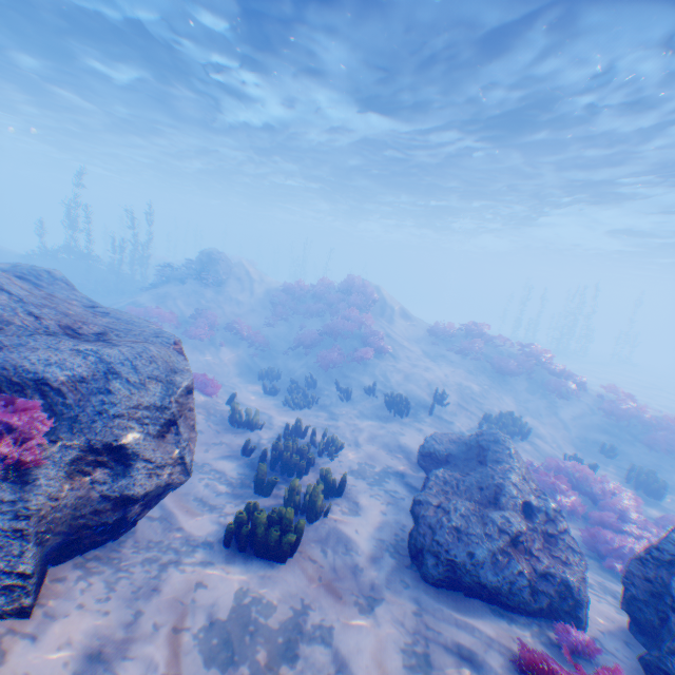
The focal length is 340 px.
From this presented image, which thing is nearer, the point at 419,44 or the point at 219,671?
the point at 219,671

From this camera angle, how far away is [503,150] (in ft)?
60.2

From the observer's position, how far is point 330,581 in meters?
4.86

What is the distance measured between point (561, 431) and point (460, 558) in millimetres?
12314

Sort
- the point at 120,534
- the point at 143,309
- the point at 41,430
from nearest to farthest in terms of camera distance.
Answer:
the point at 41,430, the point at 120,534, the point at 143,309

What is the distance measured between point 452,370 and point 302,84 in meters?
15.2

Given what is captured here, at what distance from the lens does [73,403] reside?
4234mm

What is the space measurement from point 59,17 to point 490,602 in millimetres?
23173

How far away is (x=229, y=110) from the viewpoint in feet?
64.3

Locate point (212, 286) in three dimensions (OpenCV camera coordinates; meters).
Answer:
(-7.85, -3.21, 21.19)

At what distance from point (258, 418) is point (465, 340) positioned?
13406 millimetres

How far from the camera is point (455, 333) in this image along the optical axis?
1995cm

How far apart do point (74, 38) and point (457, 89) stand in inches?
664

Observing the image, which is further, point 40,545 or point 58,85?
point 58,85

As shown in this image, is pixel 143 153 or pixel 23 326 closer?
pixel 23 326

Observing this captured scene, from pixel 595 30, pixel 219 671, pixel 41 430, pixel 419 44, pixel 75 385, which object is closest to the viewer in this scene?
pixel 219 671

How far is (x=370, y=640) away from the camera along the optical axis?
13.0ft

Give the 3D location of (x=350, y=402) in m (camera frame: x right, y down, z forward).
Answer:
(0.55, 2.72, 14.16)

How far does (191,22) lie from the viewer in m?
12.5

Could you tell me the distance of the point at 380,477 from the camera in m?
8.62

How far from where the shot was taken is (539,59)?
36.7ft

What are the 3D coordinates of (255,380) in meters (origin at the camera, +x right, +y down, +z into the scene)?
(-3.88, 2.03, 16.03)

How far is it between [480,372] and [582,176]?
13.6m
